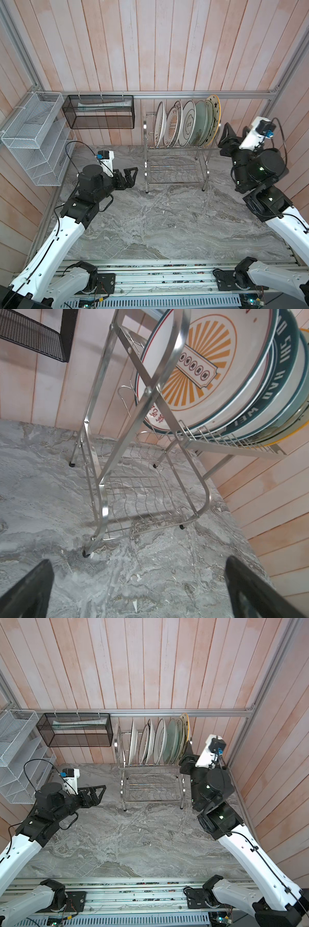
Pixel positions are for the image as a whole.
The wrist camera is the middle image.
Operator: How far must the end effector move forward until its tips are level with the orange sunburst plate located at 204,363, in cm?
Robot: 21.8 cm.
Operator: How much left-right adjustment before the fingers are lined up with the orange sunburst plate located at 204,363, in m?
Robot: Right 0.091 m.
